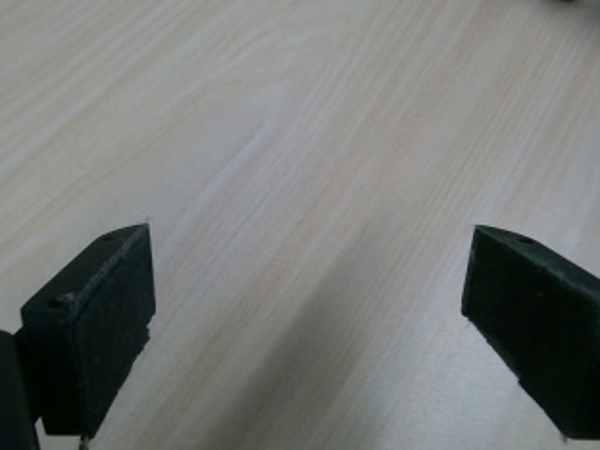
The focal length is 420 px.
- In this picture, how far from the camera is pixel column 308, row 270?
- Roughly 5.7 in from the viewpoint.
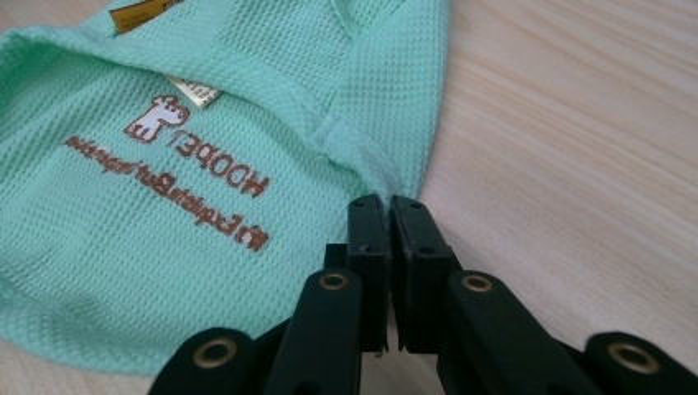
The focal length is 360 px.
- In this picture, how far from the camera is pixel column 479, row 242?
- Roughly 4.5 in from the viewpoint.
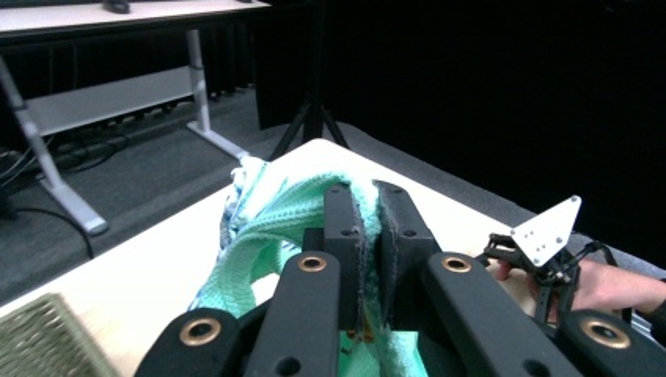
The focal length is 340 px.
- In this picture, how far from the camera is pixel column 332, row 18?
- Roughly 57.9 in from the viewpoint.
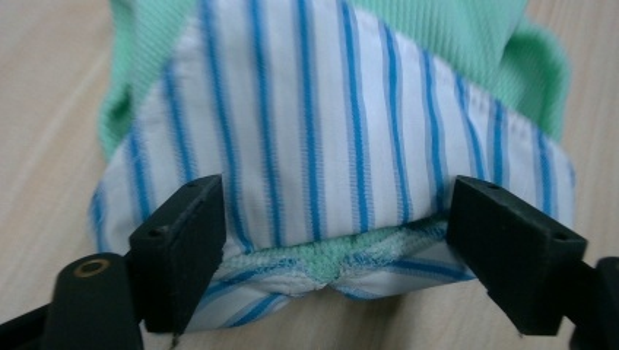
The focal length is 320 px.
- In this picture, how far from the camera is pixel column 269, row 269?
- Roughly 3.6 in from the viewpoint.
